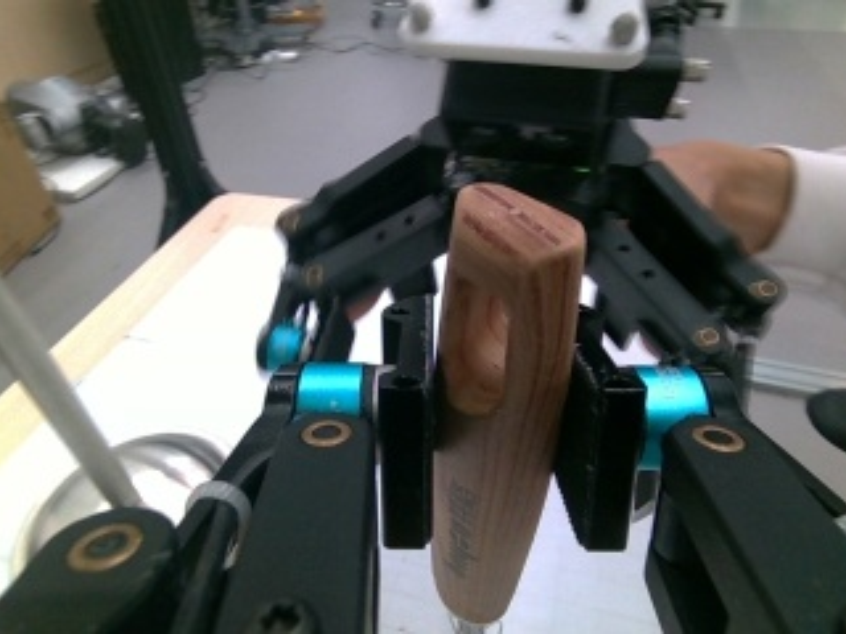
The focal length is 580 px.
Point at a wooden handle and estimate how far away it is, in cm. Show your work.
Position in the image: (503, 397)
Endpoints: (445, 399), (558, 412)
Span in the image = √((558 − 445)² + (412 − 399)²) = 114 px
Real span ≈ 1.8 cm
Depth = focal length × real span ÷ span in the image = 580 × 1.8 ÷ 114 = 9.2 cm
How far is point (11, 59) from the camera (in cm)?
238.0
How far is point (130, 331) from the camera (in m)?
0.523
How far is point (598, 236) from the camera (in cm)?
19.7
